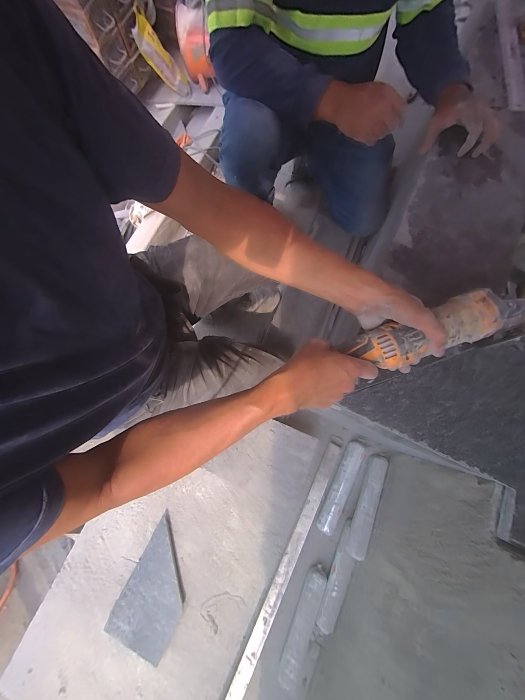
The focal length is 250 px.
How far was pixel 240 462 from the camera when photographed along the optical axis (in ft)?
2.294

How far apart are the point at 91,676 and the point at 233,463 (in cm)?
71.4

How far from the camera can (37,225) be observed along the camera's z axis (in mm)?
170

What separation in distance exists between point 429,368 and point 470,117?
0.522 m

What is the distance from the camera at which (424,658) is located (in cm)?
41.8

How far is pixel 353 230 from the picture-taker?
2.573ft

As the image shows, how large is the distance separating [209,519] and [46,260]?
2.683 ft

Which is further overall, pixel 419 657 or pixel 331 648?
pixel 331 648

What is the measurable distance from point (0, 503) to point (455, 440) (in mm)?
540

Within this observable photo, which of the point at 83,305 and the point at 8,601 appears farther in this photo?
the point at 8,601

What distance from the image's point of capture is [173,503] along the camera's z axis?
2.553ft

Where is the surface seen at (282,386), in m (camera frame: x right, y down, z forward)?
(0.024, 0.044, 0.307)

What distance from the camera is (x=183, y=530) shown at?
0.758 m

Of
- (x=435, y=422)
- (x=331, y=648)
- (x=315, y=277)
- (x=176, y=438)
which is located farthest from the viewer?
(x=331, y=648)

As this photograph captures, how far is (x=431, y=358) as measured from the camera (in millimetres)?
433

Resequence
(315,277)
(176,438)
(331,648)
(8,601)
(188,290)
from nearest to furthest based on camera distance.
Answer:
(176,438), (315,277), (188,290), (331,648), (8,601)

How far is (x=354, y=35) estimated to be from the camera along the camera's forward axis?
521mm

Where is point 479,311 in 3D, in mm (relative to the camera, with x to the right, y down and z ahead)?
(311, -55, 364)

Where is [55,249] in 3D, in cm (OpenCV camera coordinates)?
(-15.2, -7.4, 18.6)

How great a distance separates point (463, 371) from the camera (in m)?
0.431

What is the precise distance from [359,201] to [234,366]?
23.02 inches

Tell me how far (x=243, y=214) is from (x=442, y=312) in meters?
0.315

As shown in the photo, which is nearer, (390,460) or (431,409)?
(431,409)
